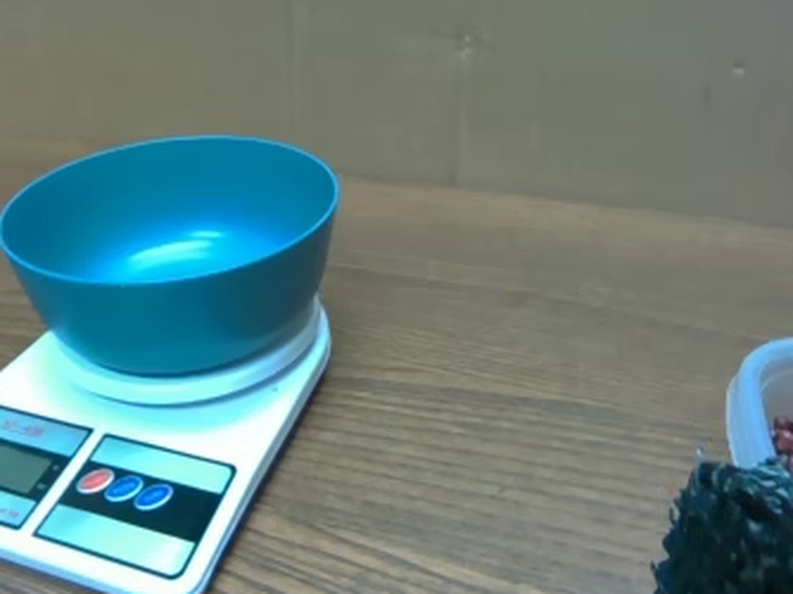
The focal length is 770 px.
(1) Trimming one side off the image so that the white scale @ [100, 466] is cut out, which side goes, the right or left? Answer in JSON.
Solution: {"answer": "left"}
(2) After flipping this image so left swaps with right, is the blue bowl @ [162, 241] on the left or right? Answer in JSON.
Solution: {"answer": "right"}
